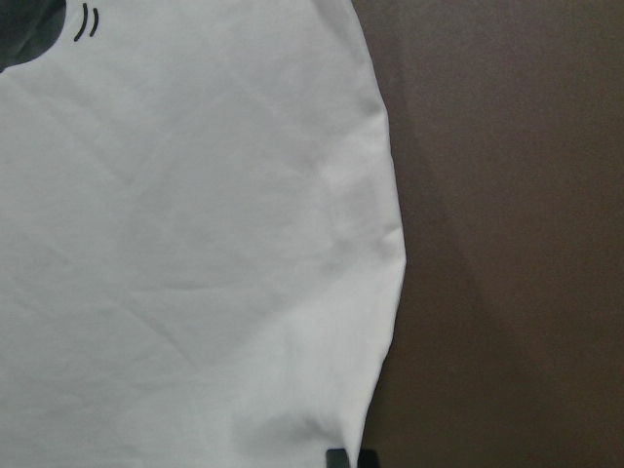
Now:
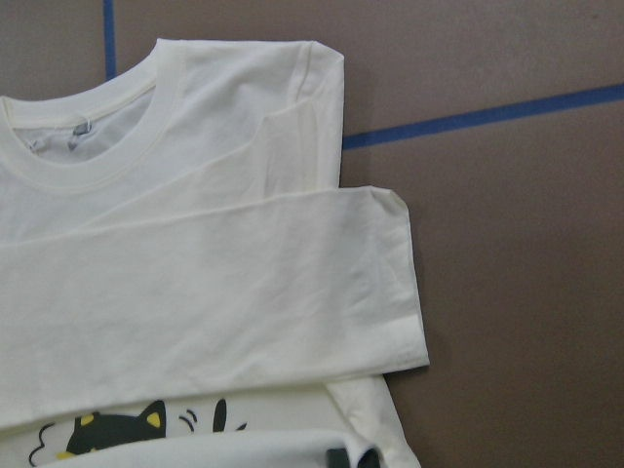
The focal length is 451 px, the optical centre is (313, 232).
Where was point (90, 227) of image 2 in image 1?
out of view
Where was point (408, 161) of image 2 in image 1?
out of view
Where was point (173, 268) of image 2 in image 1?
out of view
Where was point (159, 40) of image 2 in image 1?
out of view
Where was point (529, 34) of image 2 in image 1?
out of view
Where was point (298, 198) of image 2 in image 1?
out of view
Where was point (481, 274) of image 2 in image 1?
out of view
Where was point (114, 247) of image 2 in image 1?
out of view
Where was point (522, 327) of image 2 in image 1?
out of view
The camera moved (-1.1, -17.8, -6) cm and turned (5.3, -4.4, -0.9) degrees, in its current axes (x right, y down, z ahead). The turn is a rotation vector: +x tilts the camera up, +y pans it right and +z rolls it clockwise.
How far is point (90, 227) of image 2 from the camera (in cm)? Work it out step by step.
Same point in image 1: out of view, so can't triangulate
Estimated depth ≈ 36.1 cm
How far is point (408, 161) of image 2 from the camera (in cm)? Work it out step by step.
Same point in image 1: out of view, so can't triangulate
Estimated depth ≈ 30.7 cm
